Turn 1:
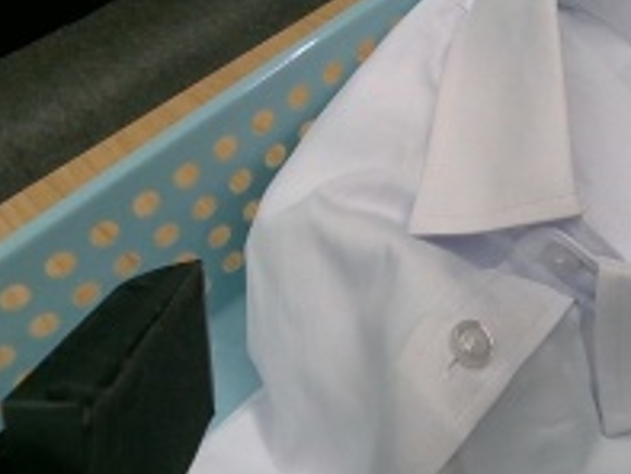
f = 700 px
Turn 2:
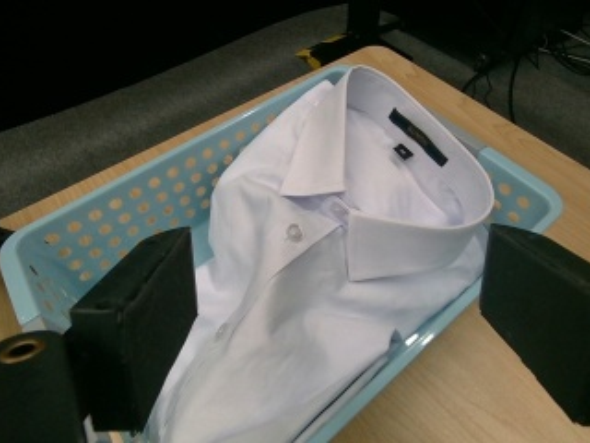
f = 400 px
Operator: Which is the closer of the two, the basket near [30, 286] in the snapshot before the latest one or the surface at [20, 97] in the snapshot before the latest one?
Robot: The basket near [30, 286] in the snapshot before the latest one
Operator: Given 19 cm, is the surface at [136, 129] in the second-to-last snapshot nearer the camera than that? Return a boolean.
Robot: False
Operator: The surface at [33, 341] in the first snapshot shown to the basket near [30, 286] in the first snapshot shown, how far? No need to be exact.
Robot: 2 cm
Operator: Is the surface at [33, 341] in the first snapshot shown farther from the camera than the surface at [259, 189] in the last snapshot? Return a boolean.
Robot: False
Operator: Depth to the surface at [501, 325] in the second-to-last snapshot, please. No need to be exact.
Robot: 17 cm
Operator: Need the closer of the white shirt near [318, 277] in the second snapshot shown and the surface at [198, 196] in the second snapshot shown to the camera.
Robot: The white shirt near [318, 277] in the second snapshot shown
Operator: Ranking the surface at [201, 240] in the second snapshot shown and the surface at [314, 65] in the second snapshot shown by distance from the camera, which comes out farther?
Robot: The surface at [314, 65] in the second snapshot shown
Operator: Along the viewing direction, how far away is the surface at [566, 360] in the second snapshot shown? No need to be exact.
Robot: 7 cm
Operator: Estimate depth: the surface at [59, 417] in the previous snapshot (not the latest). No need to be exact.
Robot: 6 cm
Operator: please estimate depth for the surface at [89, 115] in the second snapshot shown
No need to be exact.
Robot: 144 cm
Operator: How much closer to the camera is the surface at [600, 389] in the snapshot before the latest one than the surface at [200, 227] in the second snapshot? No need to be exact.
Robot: 16 cm
